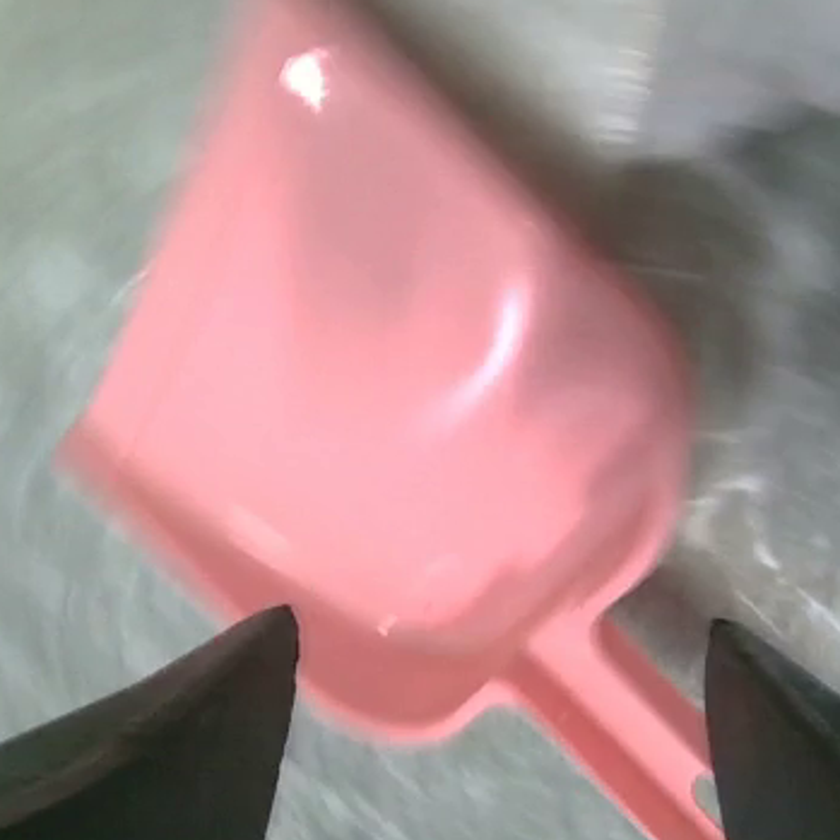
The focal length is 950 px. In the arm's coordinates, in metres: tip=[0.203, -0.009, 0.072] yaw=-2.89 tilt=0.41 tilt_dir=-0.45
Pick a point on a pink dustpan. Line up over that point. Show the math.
Pink dustpan: pixel (383, 412)
Going straight down, the gripper lands at: (606, 450)
Error right in the picture ≈ -0.051 m
Error up in the picture ≈ 0.000 m
Picture right, in the arm's axes = (cos(yaw), sin(yaw)) = (cos(-2.89), sin(-2.89)) = (-0.969, -0.249)
Picture up, in the arm's axes = (-sin(yaw), cos(yaw)) = (0.249, -0.969)
Move = error right · picture right + error up · picture up = -0.051 · (-0.969, -0.249) + 0.000 · (0.249, -0.969) = (0.049, 0.013) m
Target = tip + move = (0.203, -0.009) + (0.049, 0.013) = (0.252, 0.004) m
Length of the move = √(0.049² + 0.013²) = 0.051 m
Lined up to begin with (within 0.02 m)? 0.051 ≥ 0.02, so no
